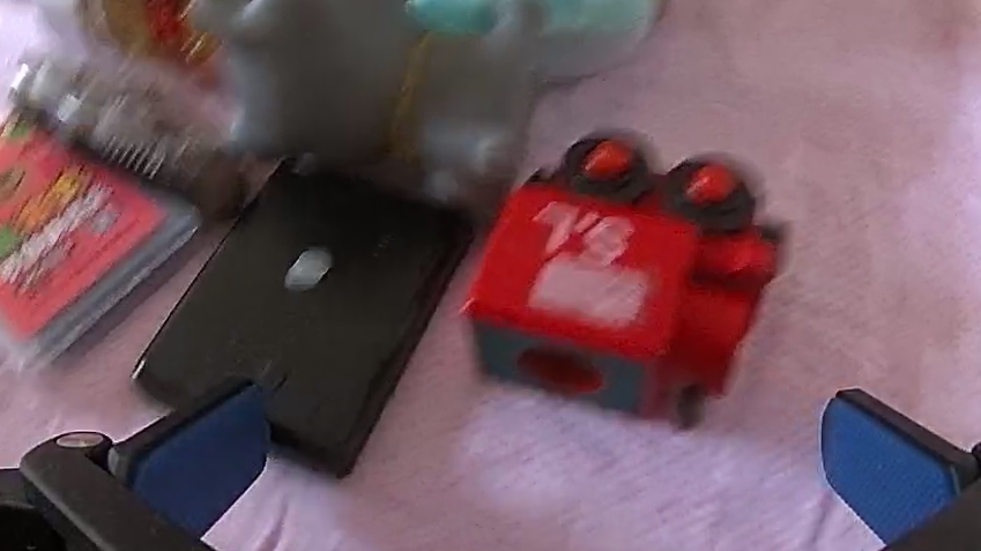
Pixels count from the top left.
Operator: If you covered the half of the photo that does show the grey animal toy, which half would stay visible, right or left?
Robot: Right
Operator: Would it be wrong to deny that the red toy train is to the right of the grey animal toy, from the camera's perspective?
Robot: Yes
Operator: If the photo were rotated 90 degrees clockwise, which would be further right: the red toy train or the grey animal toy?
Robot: The grey animal toy
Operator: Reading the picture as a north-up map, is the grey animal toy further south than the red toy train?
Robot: No
